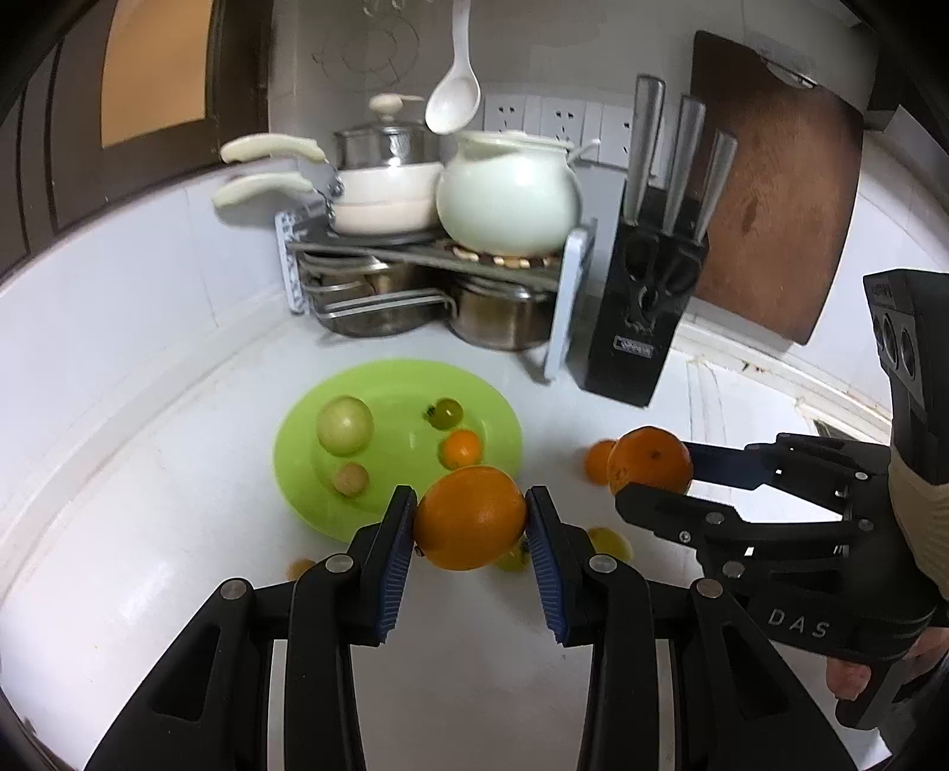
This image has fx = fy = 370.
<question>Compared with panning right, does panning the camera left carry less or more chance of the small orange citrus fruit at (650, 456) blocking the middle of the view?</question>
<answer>less</answer>
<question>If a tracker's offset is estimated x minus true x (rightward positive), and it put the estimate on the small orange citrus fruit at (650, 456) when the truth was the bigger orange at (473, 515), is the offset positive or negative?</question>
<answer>positive</answer>
